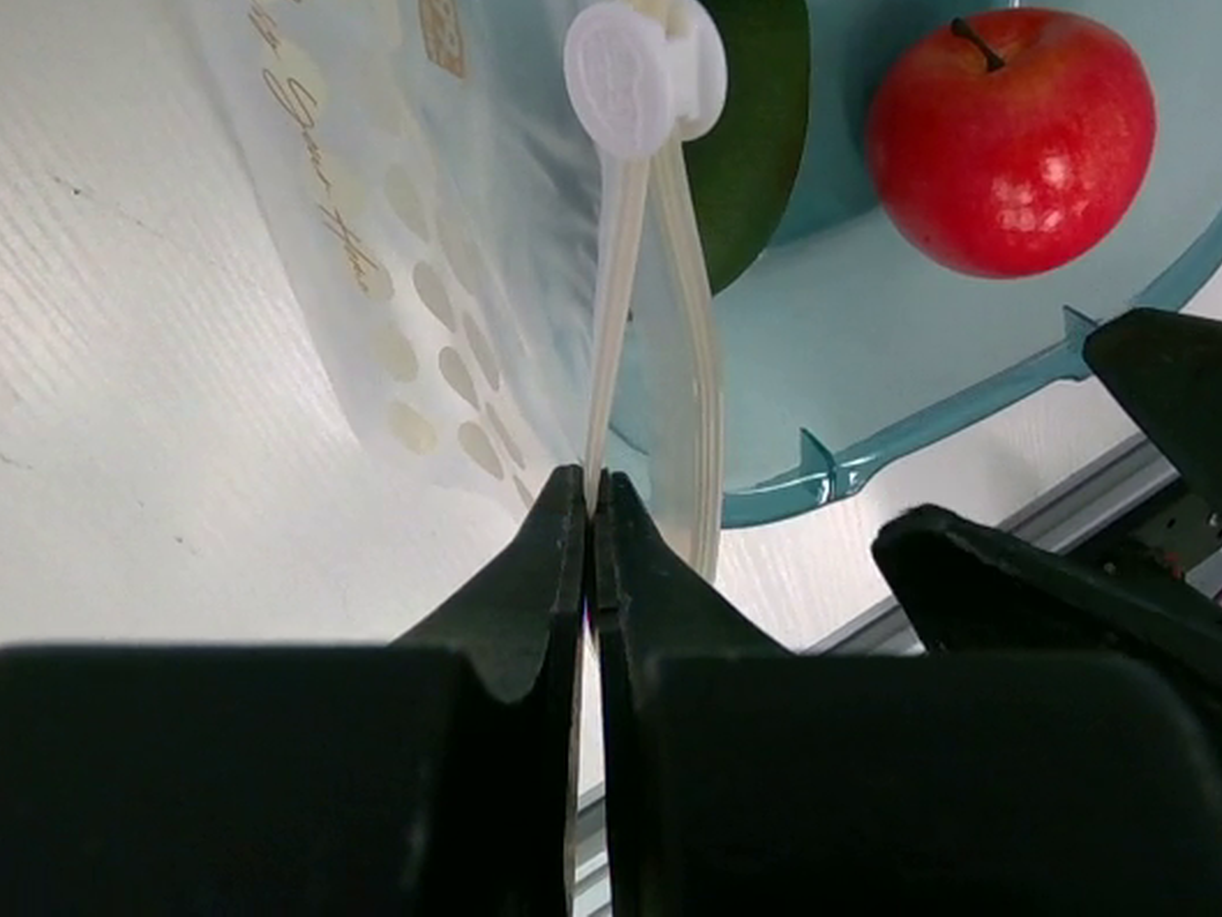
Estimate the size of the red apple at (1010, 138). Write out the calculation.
True size: about 7.8 cm
Opposite edges: (1010, 10), (1010, 276)
Size in pixels = 276 - 10 = 266 px
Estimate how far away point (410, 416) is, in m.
0.28
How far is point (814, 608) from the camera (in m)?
0.41
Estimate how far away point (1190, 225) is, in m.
0.28
